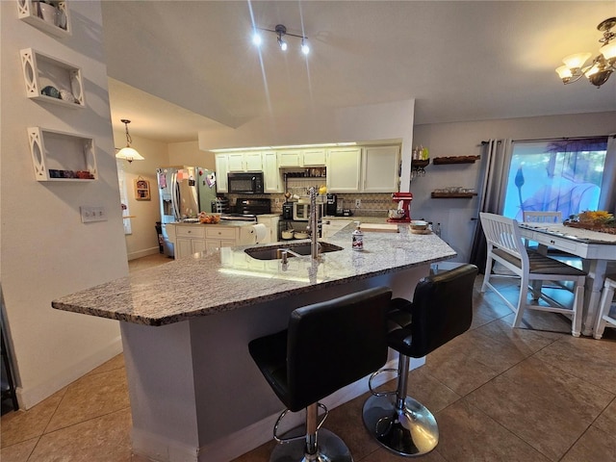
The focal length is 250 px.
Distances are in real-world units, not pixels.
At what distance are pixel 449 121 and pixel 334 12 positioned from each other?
8.84 ft

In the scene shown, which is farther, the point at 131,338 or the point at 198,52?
the point at 198,52

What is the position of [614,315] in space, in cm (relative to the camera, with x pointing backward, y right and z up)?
(-230, 279, -77)

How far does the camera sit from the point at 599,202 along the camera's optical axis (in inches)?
144

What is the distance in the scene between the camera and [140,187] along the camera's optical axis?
509 cm

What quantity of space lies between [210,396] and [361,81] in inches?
142

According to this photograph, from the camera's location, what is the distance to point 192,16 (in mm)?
2539

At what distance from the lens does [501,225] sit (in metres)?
2.68

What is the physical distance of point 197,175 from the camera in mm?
4660

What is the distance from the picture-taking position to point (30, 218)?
1555 mm

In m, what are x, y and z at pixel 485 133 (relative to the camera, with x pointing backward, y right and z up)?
(-4.00, 2.81, 1.55)

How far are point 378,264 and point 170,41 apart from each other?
11.2ft

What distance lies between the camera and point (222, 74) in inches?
131

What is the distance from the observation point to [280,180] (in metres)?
4.68

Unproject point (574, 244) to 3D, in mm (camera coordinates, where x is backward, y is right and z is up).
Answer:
(-2182, 2298, -121)

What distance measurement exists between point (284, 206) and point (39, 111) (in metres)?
3.23

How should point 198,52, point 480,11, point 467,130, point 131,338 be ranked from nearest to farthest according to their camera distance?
1. point 131,338
2. point 480,11
3. point 198,52
4. point 467,130

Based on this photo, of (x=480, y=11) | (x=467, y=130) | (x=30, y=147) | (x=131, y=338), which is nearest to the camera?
(x=131, y=338)

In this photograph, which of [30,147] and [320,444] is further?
[30,147]

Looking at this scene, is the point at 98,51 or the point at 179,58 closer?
the point at 98,51

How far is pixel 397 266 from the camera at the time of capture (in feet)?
4.14

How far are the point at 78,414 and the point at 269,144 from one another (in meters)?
3.84

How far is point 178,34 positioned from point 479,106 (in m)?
4.00
